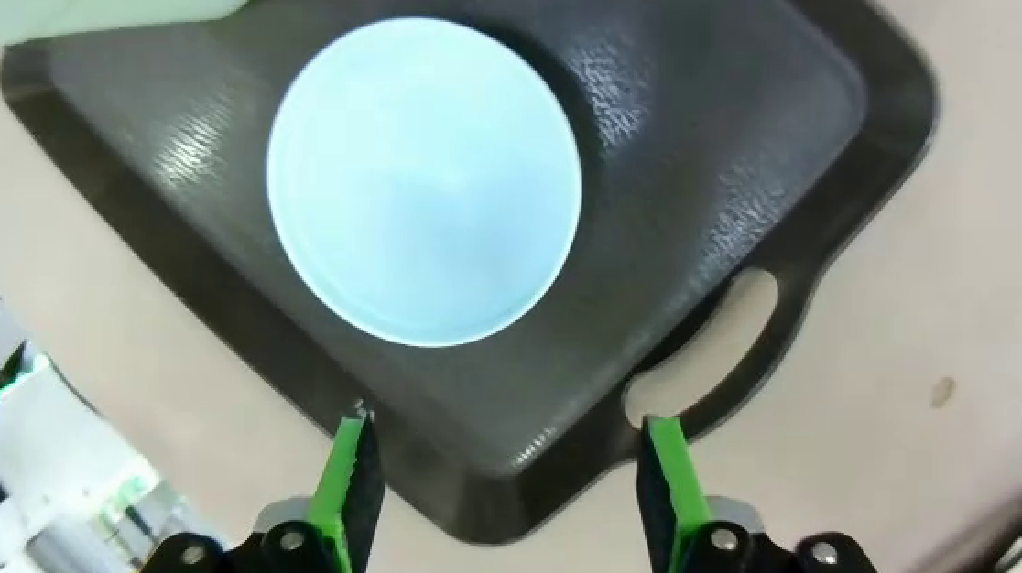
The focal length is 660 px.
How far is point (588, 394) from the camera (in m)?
0.289
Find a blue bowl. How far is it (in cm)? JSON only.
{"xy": [424, 180], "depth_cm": 23.1}
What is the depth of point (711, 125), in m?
0.245
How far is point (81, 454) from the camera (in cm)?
48.9
